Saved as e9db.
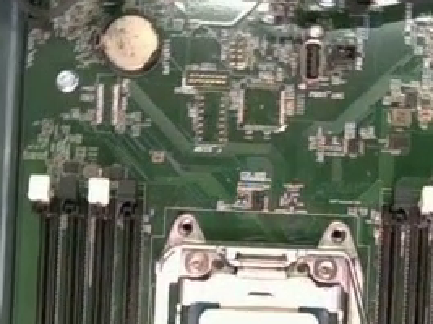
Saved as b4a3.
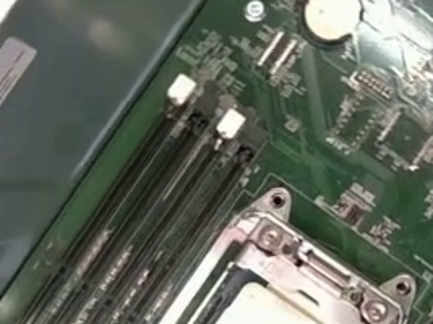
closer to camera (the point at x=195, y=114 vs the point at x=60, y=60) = The point at x=60, y=60
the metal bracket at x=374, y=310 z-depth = 226 mm
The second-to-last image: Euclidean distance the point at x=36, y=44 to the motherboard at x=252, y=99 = 82 mm
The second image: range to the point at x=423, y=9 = 235 mm
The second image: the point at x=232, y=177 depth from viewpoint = 231 mm
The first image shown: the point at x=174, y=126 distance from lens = 238 mm
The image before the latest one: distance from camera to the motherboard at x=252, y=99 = 238 mm
